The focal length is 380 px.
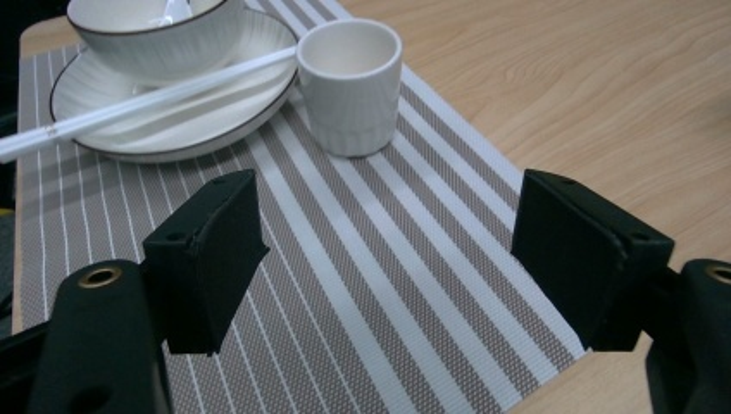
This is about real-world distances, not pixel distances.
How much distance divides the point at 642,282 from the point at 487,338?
4.98 inches

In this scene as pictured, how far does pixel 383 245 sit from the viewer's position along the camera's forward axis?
0.221m

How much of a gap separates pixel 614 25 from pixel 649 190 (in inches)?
8.11

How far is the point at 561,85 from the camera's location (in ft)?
0.992

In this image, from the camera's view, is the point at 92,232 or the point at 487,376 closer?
the point at 487,376

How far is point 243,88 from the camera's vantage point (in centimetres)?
29.6

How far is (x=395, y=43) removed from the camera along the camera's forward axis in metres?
0.231

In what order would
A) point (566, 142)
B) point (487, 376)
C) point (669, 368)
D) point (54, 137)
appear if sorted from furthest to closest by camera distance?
point (566, 142) → point (54, 137) → point (487, 376) → point (669, 368)

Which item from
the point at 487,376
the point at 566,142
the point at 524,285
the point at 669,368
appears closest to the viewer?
the point at 669,368

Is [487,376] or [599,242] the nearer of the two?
[599,242]

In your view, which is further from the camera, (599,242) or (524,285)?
(524,285)

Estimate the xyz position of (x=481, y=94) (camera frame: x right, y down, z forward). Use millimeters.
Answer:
(93, -91, 299)

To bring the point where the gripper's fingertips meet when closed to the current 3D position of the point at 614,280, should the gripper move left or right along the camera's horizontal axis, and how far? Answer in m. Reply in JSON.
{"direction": "right", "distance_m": 0.044}

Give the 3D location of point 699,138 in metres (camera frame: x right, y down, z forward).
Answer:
(0.236, -0.048, 0.263)

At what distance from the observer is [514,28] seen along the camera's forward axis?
13.99 inches

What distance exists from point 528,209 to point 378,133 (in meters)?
0.158

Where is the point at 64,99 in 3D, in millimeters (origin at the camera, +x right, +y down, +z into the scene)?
(-223, -80, 274)

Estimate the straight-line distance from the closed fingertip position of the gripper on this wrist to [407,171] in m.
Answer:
0.150

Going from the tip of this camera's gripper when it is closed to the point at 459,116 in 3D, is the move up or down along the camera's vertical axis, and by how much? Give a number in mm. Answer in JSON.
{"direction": "up", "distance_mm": 64}

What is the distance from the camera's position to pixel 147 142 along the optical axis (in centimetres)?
26.2

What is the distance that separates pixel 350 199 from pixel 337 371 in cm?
10.5

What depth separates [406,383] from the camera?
7.01 inches

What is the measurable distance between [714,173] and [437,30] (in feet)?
0.808

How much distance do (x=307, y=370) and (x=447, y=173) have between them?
14.8 cm

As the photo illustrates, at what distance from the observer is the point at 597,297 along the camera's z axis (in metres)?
0.077

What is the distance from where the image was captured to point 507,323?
19.2cm

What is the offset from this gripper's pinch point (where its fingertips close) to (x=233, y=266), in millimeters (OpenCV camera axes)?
(-36, 19, -20)
